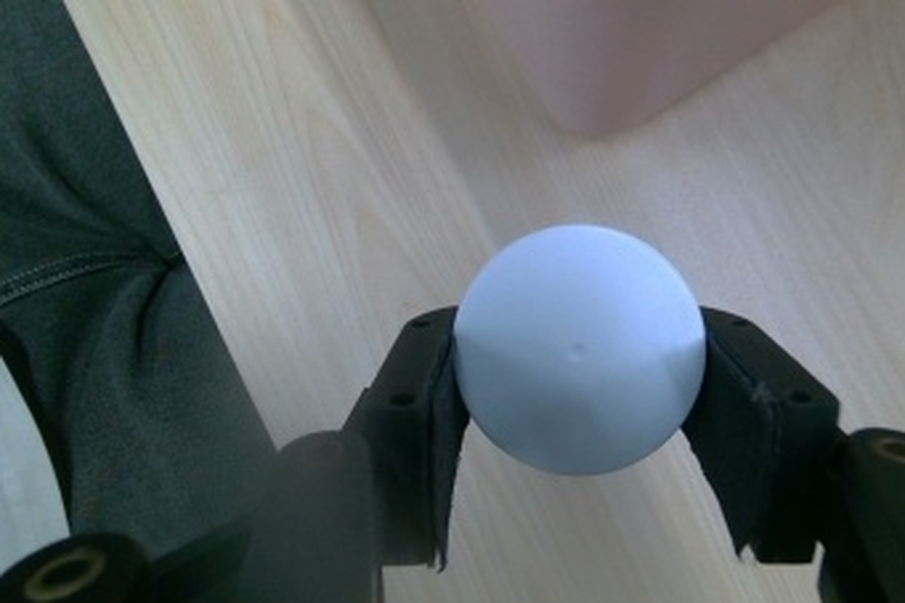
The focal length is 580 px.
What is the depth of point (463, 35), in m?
0.21
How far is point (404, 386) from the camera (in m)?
0.08
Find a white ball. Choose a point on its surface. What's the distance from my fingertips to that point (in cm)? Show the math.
Where the fingertips would meet: pixel (567, 351), depth ≈ 11.2 cm
White ball: pixel (579, 330), depth ≈ 8.8 cm
Forward = object depth - fingertip depth = 8.8 - 11.2 = -2.4 cm
Right of the fingertips ≈ 0.0 cm
Down from the fingertips ≈ -0.5 cm
Distance = √(forward² + right² + down²) = √((-2.4)² + 0.0² + (-0.5)²) = 2.5 cm
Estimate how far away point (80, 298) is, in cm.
31.1
